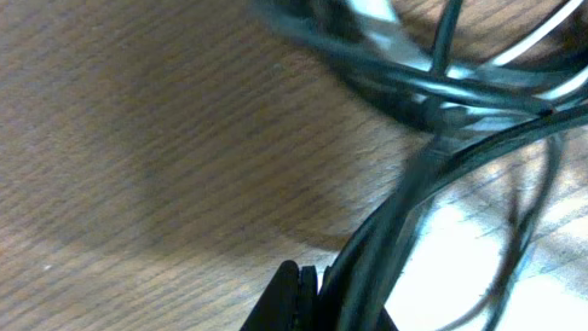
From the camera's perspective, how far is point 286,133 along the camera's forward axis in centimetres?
12.7

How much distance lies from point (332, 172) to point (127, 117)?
0.223 ft

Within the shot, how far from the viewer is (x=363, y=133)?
0.411 ft

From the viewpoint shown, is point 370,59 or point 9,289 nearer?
point 370,59

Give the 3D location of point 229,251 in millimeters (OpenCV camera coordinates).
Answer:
(-21, 28, 133)

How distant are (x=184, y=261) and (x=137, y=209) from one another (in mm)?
23

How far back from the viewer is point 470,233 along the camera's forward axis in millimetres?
127

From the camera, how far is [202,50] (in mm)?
125

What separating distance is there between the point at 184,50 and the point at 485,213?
11.1 centimetres

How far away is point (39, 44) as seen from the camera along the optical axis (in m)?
0.128

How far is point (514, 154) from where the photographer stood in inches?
4.84

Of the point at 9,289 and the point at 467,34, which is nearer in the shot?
the point at 467,34

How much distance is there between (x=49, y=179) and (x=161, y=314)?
5.8 centimetres

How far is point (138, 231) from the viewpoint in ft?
0.439

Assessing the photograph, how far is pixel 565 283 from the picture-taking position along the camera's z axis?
0.417ft

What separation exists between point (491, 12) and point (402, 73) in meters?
0.036

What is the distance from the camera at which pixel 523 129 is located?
117mm

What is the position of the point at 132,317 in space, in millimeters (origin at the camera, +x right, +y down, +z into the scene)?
(-54, 51, 138)

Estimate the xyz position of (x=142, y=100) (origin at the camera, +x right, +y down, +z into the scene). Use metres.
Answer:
(-0.048, -0.021, 0.128)

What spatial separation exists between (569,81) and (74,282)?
175 mm
